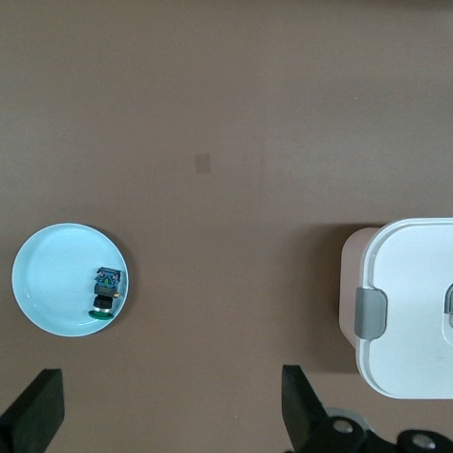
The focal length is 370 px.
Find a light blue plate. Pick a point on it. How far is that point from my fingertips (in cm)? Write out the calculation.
Where the fingertips would meet: pixel (174, 373), depth ~ 16.4 cm
Light blue plate: pixel (57, 262), depth ~ 59.9 cm
Ahead = object depth - fingertip depth = 59.9 - 16.4 = 43.5 cm
Right of the fingertips ~ -21.7 cm
Down from the fingertips ~ -1.5 cm
Total distance = sqrt(ahead**2 + right**2 + down**2) = sqrt(43.5**2 + (-21.7)**2 + (-1.5)**2) = 48.6 cm
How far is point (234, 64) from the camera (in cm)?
57.5
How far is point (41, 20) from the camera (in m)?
0.56
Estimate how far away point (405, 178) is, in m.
0.60
